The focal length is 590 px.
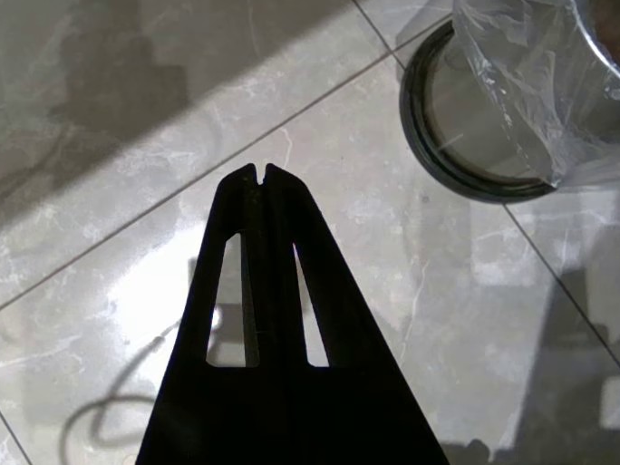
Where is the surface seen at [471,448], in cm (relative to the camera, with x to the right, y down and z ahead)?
(17.6, 24.1, 69.9)

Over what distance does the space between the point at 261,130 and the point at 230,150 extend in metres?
0.044

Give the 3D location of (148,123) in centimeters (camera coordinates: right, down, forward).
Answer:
(-19.3, -12.9, 67.7)

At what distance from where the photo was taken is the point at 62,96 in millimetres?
663

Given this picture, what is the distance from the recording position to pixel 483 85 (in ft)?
1.732

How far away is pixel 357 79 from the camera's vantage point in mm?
726

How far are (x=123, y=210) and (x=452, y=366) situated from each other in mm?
416

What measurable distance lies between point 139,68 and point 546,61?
0.446 meters

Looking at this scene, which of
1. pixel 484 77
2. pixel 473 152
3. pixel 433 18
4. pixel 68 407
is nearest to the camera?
pixel 484 77

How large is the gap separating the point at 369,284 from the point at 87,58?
0.430 m

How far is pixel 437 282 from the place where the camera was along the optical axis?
713 millimetres

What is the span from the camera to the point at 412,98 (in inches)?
28.10

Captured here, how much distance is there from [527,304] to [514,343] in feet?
0.157

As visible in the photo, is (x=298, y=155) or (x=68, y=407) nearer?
(x=68, y=407)

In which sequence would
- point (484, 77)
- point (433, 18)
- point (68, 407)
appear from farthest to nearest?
point (433, 18) → point (68, 407) → point (484, 77)

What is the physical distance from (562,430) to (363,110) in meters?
0.426

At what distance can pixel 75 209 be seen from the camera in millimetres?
650

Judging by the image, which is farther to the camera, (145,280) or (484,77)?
(145,280)

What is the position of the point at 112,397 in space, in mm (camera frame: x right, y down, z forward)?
(-220, 185, 634)

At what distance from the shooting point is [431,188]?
2.377 feet

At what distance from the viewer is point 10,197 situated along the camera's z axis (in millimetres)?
637

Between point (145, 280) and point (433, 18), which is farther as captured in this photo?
point (433, 18)

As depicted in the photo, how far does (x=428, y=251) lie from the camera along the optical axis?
0.715 metres
